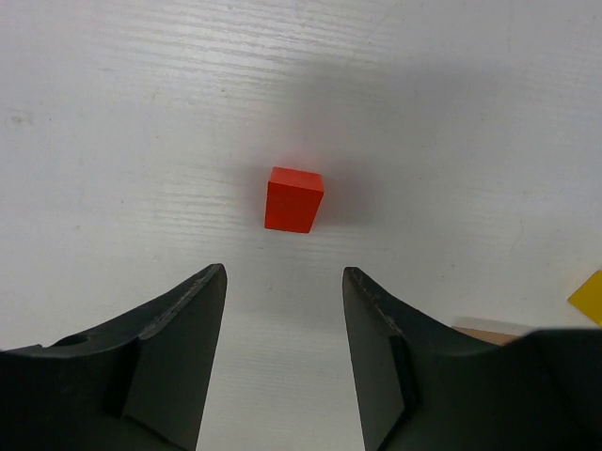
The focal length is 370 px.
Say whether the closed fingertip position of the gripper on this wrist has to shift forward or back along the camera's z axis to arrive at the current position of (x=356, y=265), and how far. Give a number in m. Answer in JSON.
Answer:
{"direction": "forward", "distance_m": 0.060}

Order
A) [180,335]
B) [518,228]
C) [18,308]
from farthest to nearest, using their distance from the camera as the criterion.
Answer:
1. [18,308]
2. [518,228]
3. [180,335]

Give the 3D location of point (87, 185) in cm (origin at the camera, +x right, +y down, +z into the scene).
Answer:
(-11.1, -2.4, 19.3)

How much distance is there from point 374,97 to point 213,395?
0.210m

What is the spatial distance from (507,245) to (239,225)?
15.0cm

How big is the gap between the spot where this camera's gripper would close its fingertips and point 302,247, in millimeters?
58

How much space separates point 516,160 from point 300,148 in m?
0.111

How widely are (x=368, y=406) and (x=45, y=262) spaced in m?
0.201

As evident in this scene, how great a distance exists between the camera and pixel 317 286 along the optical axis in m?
0.215

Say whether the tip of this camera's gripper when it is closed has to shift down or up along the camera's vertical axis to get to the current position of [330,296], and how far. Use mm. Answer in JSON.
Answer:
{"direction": "down", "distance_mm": 21}

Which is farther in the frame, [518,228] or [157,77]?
[518,228]

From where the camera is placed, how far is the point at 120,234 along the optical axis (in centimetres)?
20.4

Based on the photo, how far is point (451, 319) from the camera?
0.730ft

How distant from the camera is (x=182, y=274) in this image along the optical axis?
0.213 metres

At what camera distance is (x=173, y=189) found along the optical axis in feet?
0.636

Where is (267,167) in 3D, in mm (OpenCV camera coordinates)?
(-15, -33, 190)

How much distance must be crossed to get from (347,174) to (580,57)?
120 mm

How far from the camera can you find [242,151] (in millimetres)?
187

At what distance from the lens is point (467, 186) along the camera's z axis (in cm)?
19.2

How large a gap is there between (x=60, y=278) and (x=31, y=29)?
5.15 inches

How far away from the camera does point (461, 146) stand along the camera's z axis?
0.184 m

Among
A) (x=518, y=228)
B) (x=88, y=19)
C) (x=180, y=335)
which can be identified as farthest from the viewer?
(x=518, y=228)

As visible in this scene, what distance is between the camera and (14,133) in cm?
18.4

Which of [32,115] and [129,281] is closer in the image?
[32,115]

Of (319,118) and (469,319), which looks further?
(469,319)

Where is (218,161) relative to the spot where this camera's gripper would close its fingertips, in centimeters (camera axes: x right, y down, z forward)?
(-3.5, -5.3, 3.9)

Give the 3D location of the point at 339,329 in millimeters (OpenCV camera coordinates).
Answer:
(26, 60, 226)
